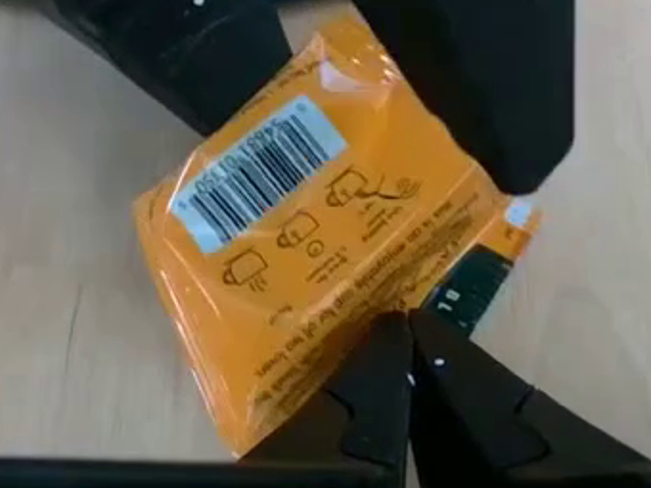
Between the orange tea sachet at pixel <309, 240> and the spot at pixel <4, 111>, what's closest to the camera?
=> the orange tea sachet at pixel <309, 240>
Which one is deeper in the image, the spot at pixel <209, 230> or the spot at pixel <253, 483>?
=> the spot at pixel <209, 230>
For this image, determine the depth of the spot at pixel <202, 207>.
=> 0.101 m
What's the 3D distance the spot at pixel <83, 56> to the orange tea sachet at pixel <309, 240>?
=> 0.084 m
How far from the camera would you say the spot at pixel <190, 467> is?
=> 0.036 m
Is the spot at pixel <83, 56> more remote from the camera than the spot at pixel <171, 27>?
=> yes
